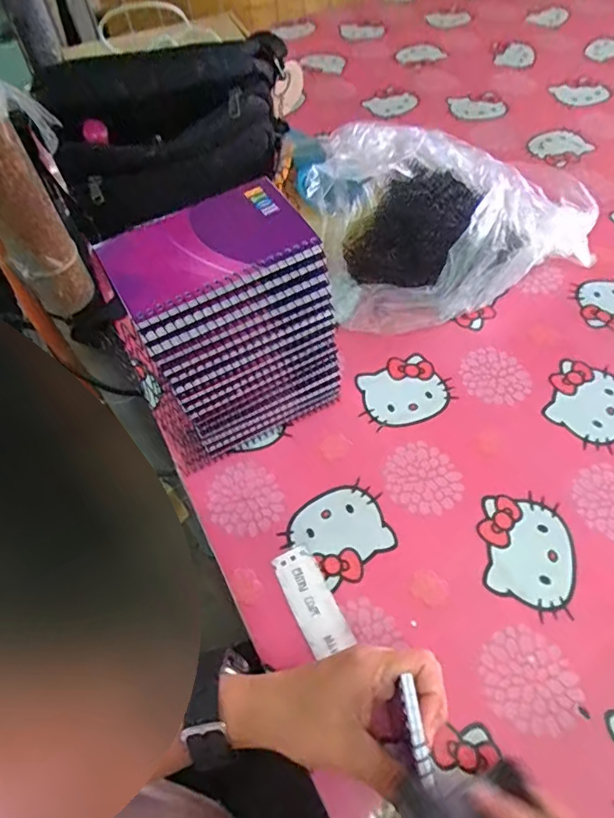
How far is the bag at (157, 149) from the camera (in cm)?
55.8
